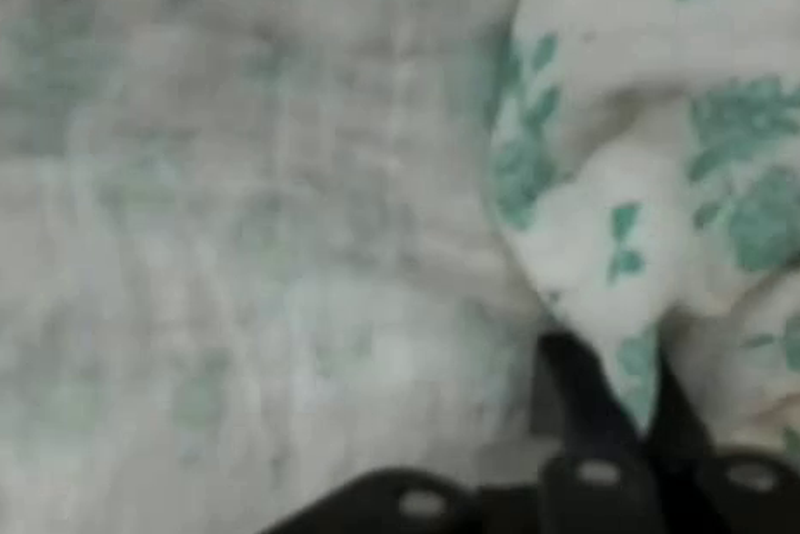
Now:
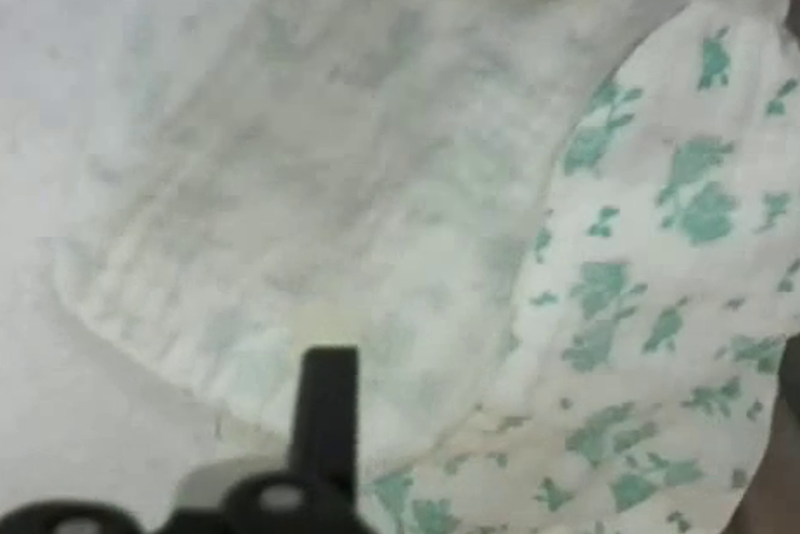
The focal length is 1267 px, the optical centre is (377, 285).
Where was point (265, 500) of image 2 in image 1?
on the gripper
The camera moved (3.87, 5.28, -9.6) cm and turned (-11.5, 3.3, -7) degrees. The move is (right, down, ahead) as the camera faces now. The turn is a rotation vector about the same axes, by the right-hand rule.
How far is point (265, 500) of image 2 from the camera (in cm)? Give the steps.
Match in image 1: it moves with the camera, so can't triangulate
Depth by eye ≈ 12.1 cm
